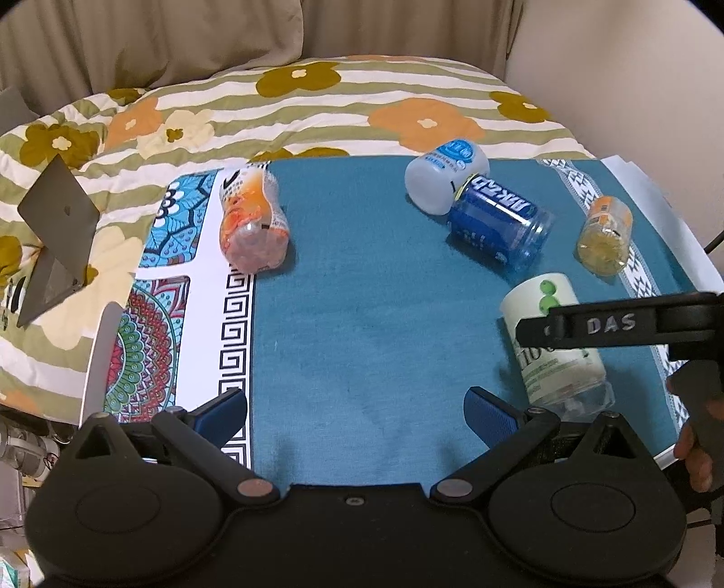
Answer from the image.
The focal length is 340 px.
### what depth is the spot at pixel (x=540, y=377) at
20 cm.

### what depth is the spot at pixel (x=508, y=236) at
25 cm.

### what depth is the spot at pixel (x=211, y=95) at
82 cm.

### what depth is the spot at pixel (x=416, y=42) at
105 cm.

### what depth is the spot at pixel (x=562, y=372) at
19 cm.

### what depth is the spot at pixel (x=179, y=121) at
79 cm.

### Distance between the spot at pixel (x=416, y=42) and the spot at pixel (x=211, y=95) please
86 cm.

